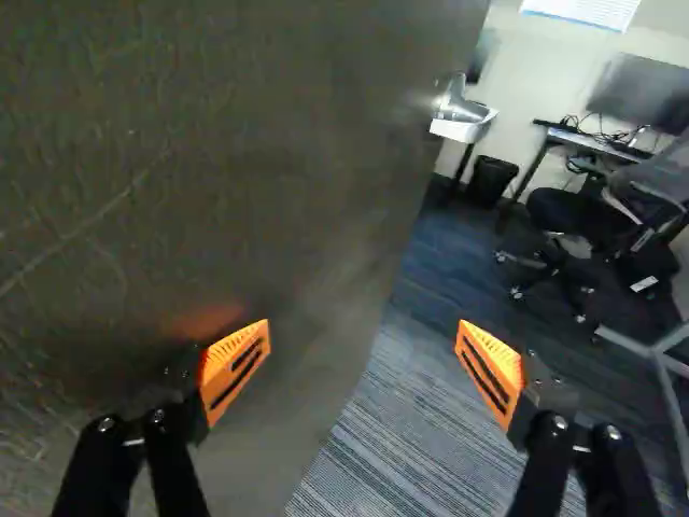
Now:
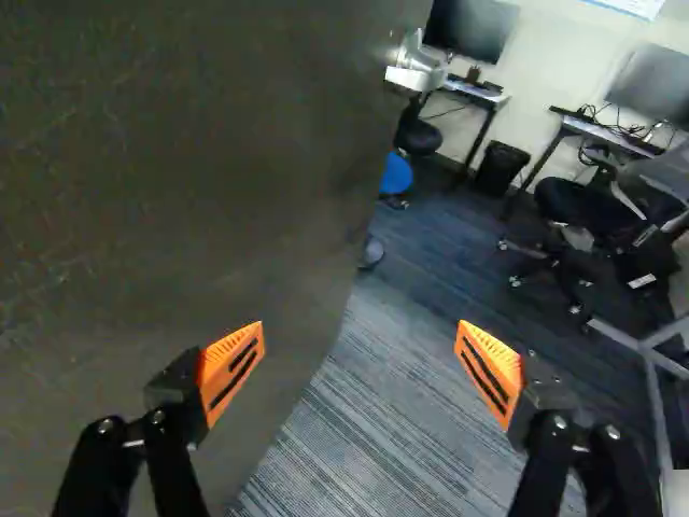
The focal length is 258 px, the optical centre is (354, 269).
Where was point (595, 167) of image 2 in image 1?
[584, 175]
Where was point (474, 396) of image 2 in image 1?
[487, 419]
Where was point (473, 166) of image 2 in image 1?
[463, 181]
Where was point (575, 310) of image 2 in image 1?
[580, 319]
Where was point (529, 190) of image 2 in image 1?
[520, 201]
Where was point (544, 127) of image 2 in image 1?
[529, 139]
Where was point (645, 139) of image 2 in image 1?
[630, 144]
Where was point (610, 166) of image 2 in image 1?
[599, 173]
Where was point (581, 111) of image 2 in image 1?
[564, 122]
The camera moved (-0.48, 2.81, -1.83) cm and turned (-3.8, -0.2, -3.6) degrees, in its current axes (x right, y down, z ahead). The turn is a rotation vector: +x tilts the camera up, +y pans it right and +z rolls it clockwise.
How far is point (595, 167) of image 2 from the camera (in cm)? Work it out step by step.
In image 1: (584, 175)
Lens distortion: small
Corrected for the turn = (584, 175) rotated by (3.8, 0.2, 3.6) degrees = (598, 170)
Parallax in x = 598 - 595 = 3 px, too small to triangulate
Estimated depth ≈ 200.1 cm
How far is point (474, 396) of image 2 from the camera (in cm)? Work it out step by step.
In image 1: (487, 419)
Lens distortion: small
Corrected for the turn = (487, 419) rotated by (3.8, 0.2, 3.6) degrees = (474, 405)
Parallax in y = 405 - 396 = 9 px, too small to triangulate
Estimated depth ≈ 109.3 cm
